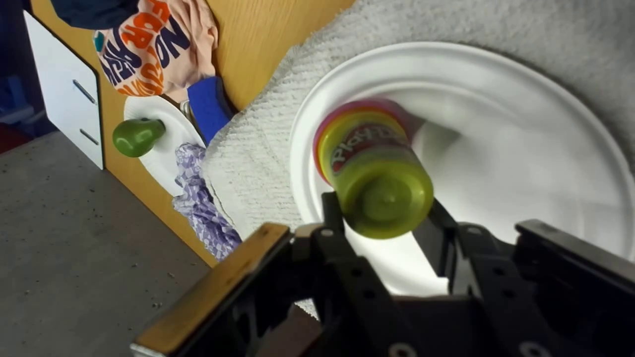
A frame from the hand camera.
Suppose the left side of the image were blacked out. Would the part of the white plate @ <525, 188> be hidden?
(a) yes
(b) no
b
If every pixel's y were replaced by height minus y, which side would the white plate @ <525, 188> land on, right or left?
(a) right
(b) left
a
